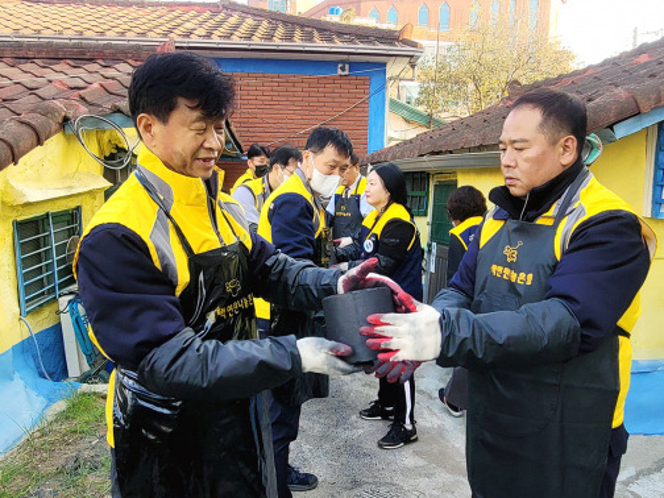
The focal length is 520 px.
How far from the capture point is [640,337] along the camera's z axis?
401 centimetres

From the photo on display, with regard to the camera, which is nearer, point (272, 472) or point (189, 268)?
point (189, 268)

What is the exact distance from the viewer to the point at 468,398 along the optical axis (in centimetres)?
209

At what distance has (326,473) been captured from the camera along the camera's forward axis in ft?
12.2

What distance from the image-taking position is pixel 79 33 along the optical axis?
10.3 metres

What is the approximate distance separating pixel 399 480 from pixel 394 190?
6.97ft

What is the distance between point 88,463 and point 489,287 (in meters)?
2.80

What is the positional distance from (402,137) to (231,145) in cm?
1227

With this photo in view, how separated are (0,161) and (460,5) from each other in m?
43.6

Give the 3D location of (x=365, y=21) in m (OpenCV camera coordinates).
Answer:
(1.79, -12.00, 27.18)

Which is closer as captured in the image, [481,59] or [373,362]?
[373,362]

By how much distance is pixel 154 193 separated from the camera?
1664 mm

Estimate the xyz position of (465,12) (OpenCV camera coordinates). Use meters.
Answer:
(10.65, -18.81, 40.63)

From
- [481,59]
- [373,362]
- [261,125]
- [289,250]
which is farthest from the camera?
[481,59]

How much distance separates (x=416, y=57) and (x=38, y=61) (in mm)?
7247

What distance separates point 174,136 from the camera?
1687mm

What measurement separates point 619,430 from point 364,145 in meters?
9.89

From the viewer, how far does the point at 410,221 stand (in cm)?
402

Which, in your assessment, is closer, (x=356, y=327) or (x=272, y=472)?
(x=356, y=327)

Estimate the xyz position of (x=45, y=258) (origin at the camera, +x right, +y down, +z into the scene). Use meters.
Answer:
(-2.61, 0.09, 4.83)

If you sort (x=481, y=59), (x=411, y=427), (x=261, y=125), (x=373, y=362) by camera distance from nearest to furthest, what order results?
(x=373, y=362)
(x=411, y=427)
(x=261, y=125)
(x=481, y=59)

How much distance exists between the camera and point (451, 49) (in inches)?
810

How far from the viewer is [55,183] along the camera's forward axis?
4.64 metres
